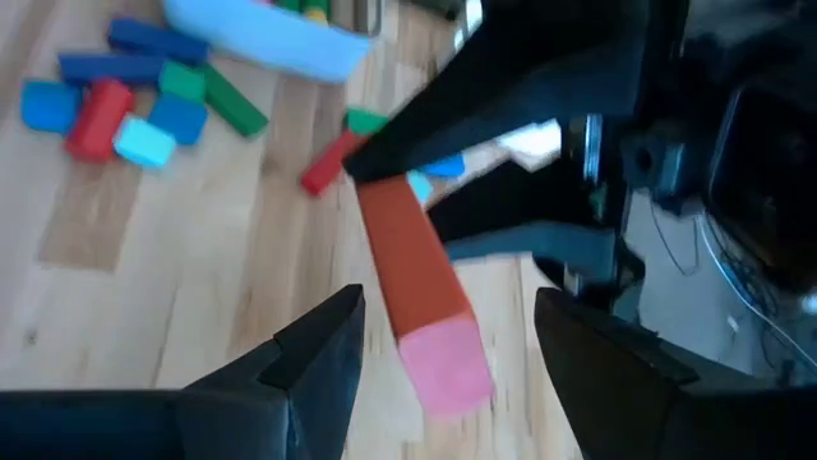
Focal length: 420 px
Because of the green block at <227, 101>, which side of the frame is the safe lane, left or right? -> right
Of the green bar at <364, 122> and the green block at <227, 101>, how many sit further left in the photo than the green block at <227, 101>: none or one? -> none
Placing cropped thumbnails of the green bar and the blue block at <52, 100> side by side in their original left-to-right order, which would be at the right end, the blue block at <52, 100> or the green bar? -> the green bar
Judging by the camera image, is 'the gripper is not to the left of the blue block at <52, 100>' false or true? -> true
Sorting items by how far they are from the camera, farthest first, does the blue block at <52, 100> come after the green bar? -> yes
